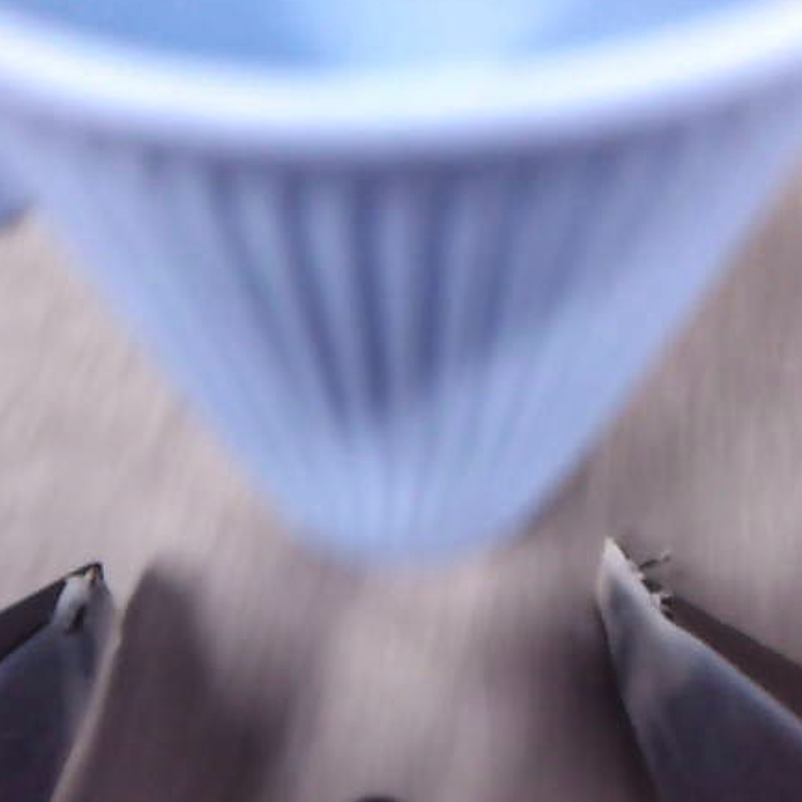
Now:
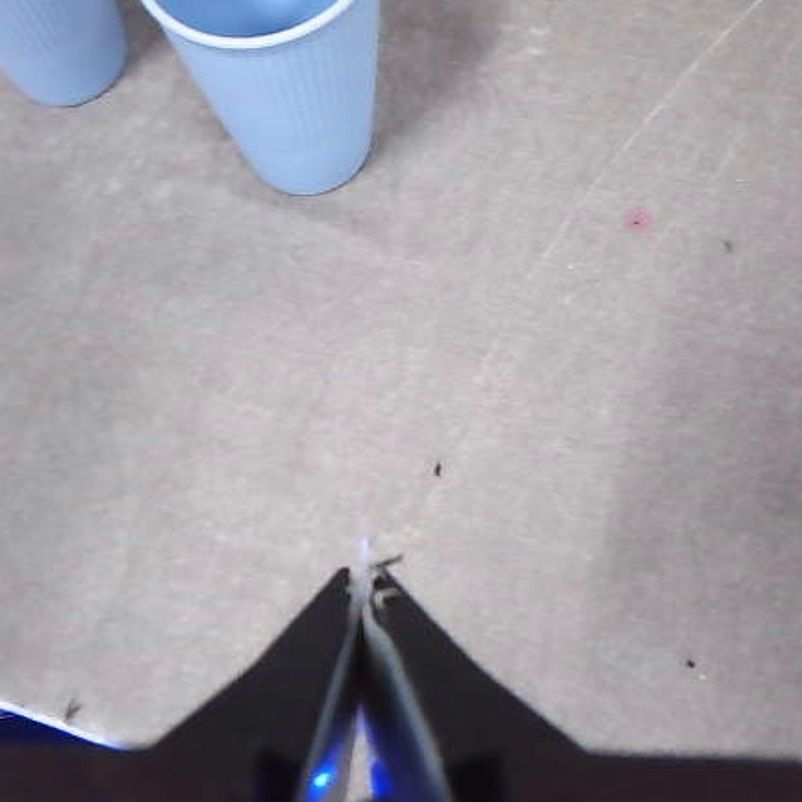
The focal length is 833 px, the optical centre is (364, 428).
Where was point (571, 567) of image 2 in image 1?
out of view
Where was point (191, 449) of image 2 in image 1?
out of view
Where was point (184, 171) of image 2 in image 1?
[90, 439]
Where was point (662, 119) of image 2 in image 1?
out of view
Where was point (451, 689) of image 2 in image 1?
on the gripper
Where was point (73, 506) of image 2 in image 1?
out of view
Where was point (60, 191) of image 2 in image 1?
out of view
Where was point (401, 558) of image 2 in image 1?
out of view
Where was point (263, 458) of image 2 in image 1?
out of view
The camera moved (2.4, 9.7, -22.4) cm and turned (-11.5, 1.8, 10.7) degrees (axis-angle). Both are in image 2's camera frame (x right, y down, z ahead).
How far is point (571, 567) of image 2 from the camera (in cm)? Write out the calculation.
In image 1: out of view, so can't triangulate
Depth ≈ 31.1 cm
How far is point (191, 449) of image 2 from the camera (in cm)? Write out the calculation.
In image 1: out of view, so can't triangulate
Depth ≈ 33.8 cm
